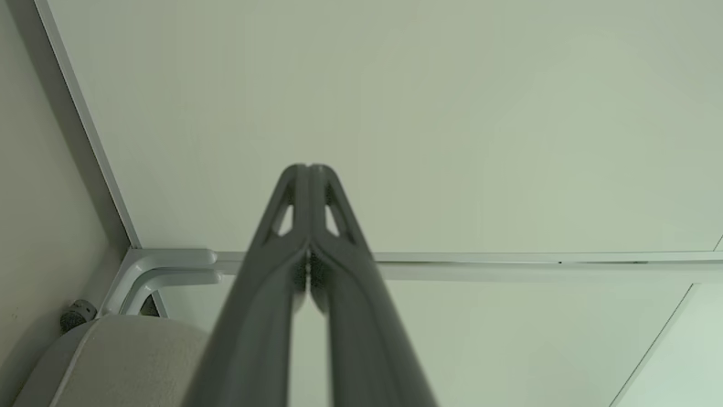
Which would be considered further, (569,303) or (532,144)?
(569,303)

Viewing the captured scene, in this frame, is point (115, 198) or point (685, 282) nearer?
point (115, 198)

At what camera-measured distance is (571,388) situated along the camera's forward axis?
4.098 ft

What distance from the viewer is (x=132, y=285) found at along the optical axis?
92.5 centimetres

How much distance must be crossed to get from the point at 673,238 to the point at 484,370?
1.723 ft

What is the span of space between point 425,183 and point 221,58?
0.411 m

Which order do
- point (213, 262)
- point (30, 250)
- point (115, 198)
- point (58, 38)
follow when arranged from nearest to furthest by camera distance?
point (58, 38) < point (30, 250) < point (115, 198) < point (213, 262)

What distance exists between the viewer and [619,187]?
82.5 centimetres

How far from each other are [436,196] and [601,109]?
0.950 feet

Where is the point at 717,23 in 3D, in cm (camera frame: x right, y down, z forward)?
(47.4, -24.0, 62.4)

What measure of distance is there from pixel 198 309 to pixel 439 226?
0.600 metres

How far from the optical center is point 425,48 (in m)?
0.649

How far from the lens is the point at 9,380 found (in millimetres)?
636

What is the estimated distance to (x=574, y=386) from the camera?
4.075 feet

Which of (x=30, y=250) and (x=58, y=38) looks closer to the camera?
(x=58, y=38)

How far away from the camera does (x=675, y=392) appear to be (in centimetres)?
126.9

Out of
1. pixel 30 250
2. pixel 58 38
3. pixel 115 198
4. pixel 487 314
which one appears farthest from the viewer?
pixel 487 314

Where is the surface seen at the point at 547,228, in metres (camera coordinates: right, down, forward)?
(0.343, 0.042, 0.893)

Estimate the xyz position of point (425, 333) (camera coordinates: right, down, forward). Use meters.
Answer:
(0.144, 0.295, 1.095)

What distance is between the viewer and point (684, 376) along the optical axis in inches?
47.65

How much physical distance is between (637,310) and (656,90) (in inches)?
21.13

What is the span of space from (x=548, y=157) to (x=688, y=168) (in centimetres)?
23.0

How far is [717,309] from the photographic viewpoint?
103.7cm
